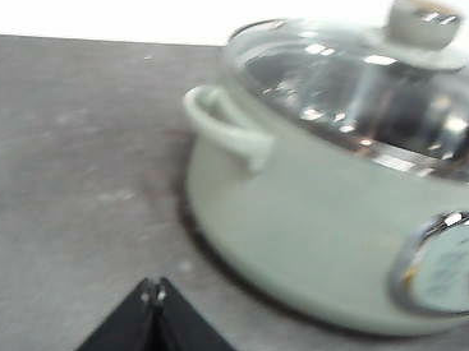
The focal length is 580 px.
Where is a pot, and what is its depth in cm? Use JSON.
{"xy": [369, 174], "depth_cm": 31.6}
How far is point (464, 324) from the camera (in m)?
0.419
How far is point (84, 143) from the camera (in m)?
0.544
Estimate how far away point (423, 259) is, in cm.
32.6
